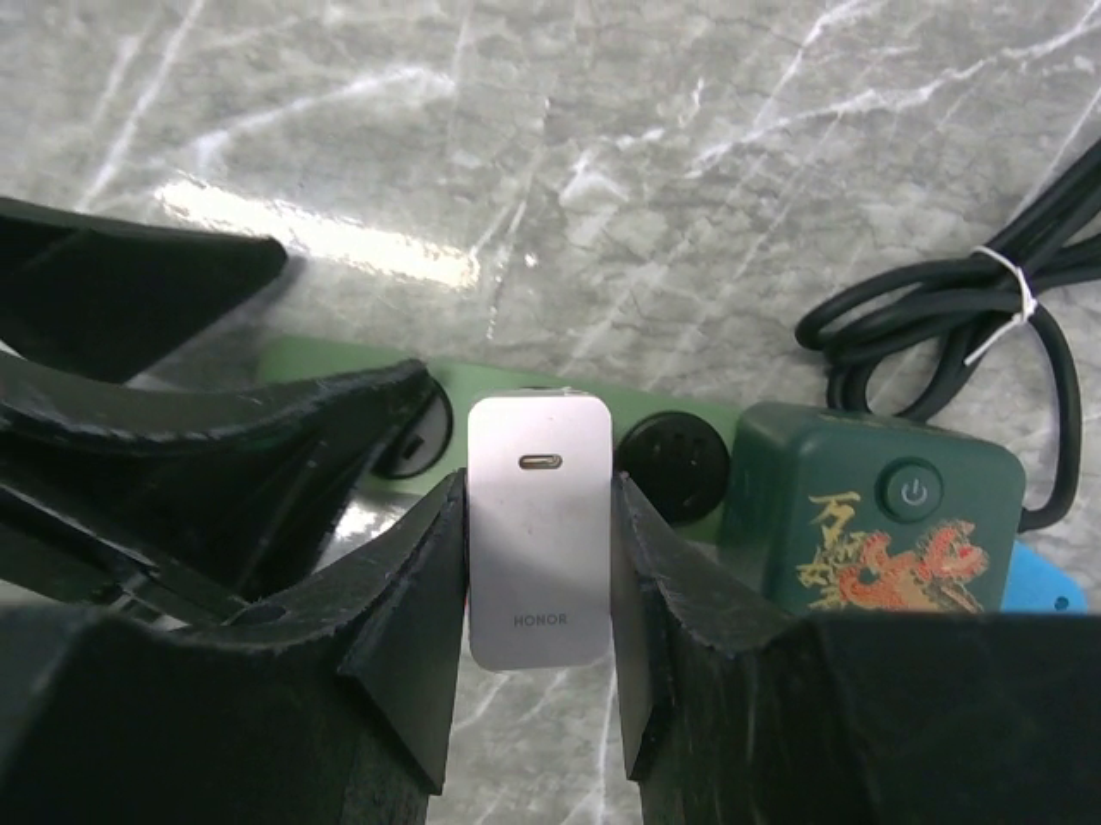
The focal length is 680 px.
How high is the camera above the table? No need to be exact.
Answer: 253 mm
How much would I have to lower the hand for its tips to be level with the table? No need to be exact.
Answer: 105 mm
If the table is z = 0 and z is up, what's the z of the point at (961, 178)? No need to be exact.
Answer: 0 mm
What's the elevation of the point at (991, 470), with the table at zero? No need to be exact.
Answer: 108 mm
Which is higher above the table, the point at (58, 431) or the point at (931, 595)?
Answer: the point at (58, 431)
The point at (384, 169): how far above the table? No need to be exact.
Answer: 0 mm
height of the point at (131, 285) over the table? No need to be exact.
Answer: 45 mm
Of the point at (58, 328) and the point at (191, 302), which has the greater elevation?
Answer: the point at (58, 328)
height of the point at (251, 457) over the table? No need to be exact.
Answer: 93 mm
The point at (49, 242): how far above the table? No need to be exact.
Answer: 66 mm
